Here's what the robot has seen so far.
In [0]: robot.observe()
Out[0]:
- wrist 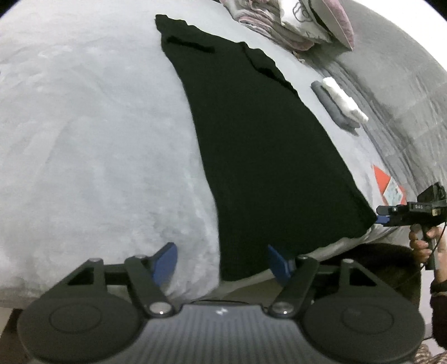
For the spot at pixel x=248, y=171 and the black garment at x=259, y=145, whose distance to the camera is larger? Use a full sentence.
Of the spot at pixel x=248, y=171 and the black garment at x=259, y=145, the one sitting further away is the black garment at x=259, y=145.
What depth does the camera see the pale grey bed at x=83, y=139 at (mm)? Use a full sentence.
From the lens, the pale grey bed at x=83, y=139 is about 145 millimeters away.
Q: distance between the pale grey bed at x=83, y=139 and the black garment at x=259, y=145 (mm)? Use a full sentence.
Taking depth into account, the pale grey bed at x=83, y=139 and the black garment at x=259, y=145 are 202 millimeters apart.
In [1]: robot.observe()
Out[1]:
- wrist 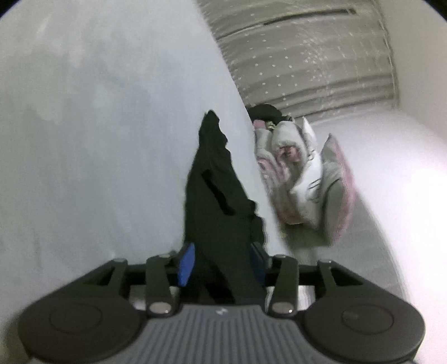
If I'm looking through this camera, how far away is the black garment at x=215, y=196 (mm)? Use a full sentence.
Looking through the camera, the black garment at x=215, y=196 is about 288 millimeters away.
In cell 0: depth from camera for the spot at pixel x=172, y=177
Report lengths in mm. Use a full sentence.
The spot at pixel x=172, y=177 has a depth from the camera of 174 millimeters.
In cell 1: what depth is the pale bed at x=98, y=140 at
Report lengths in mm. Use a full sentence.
The z-distance from the camera to the pale bed at x=98, y=140 is 113 millimeters.
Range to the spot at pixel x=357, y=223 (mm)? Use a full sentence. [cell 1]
The camera is separated from the spot at pixel x=357, y=223 by 1106 millimeters.
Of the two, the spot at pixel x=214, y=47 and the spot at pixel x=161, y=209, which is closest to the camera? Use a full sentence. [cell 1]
The spot at pixel x=214, y=47 and the spot at pixel x=161, y=209 differ in depth, and the closer of them is the spot at pixel x=161, y=209.
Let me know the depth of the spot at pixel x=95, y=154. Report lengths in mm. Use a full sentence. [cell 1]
The distance between the camera and the spot at pixel x=95, y=154 comes out to 109 millimeters.
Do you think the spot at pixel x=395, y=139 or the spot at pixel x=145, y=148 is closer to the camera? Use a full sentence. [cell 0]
Comparing the spot at pixel x=395, y=139 with the spot at pixel x=145, y=148, the nearer to the camera is the spot at pixel x=145, y=148.
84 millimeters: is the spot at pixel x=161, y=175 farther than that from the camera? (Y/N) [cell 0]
Y
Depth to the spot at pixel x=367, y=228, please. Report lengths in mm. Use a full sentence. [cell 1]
The spot at pixel x=367, y=228 is at a depth of 1062 millimeters.
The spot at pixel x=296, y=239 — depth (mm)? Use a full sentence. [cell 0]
The spot at pixel x=296, y=239 appears at a camera distance of 215 millimeters.
